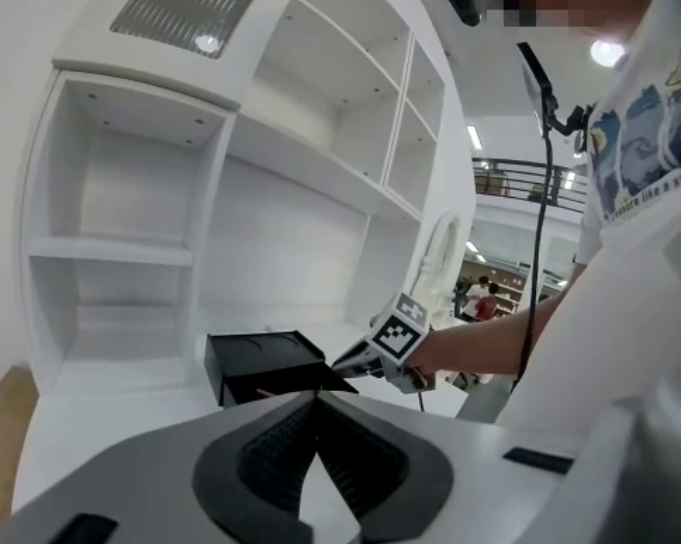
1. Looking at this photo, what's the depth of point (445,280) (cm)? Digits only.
180.9
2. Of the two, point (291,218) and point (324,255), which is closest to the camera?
point (291,218)
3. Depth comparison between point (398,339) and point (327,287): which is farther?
point (327,287)
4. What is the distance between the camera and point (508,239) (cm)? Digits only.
396.3
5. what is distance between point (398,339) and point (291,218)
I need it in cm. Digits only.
52.2
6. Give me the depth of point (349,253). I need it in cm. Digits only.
90.0
